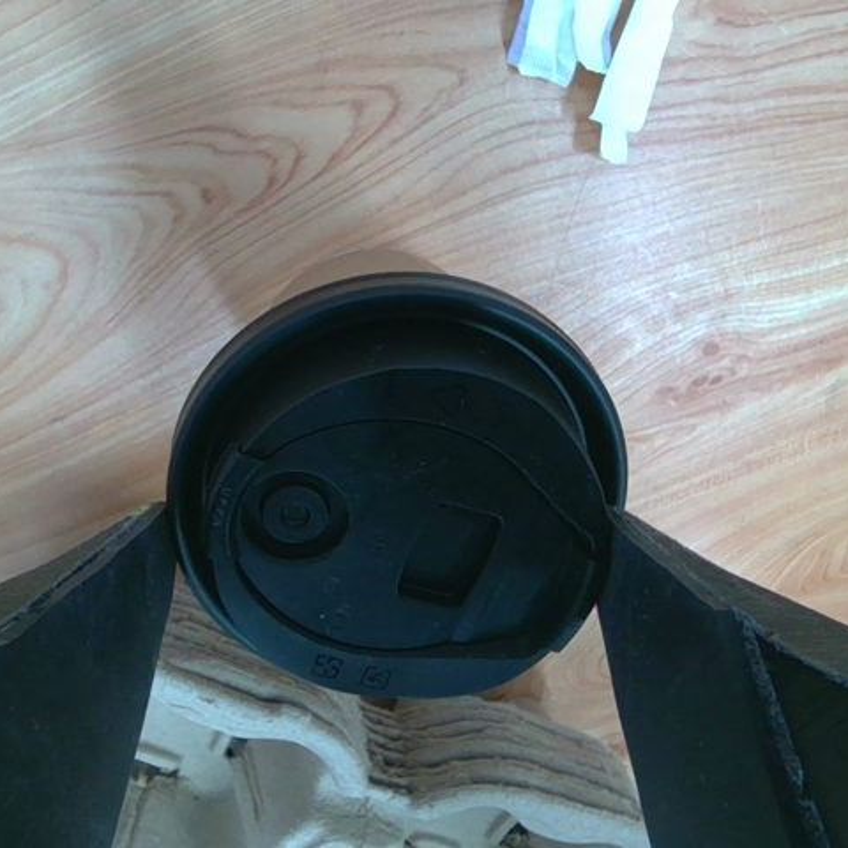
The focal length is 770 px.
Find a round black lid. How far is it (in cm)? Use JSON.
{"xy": [396, 463], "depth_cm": 12.8}
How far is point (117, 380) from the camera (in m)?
0.225
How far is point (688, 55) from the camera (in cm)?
20.3
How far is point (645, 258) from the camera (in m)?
0.226
